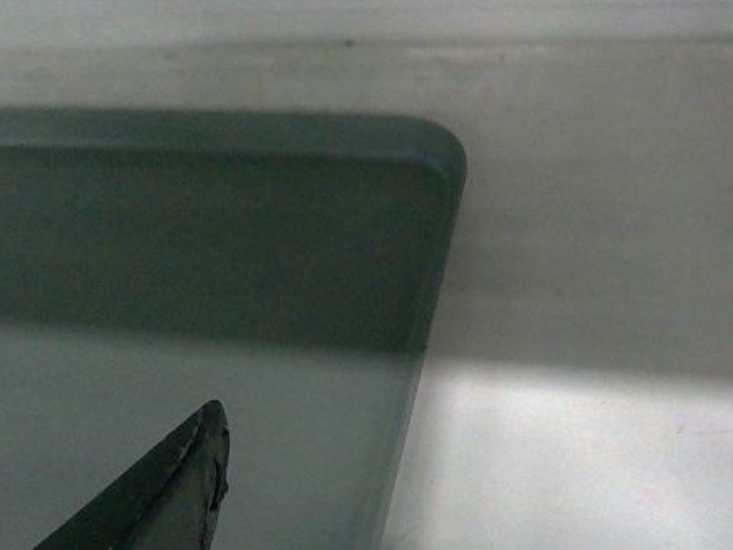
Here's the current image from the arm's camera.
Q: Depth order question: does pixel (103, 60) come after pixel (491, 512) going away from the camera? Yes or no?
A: Yes.
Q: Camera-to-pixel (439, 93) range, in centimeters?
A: 34.5 cm.
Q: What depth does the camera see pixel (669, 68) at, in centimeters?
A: 32.3 cm.
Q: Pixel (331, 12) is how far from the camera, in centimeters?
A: 36.9 cm.
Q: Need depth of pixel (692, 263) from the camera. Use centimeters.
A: 24.0 cm.
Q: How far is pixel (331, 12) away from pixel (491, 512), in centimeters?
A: 28.5 cm.
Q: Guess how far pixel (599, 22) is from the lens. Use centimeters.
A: 33.4 cm.
